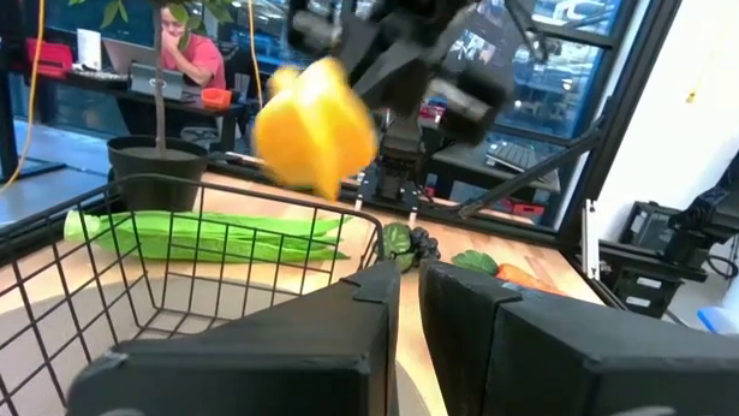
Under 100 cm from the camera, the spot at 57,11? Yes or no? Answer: no
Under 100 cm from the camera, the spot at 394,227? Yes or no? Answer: yes
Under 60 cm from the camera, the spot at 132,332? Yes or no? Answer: yes
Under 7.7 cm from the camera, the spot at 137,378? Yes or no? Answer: yes
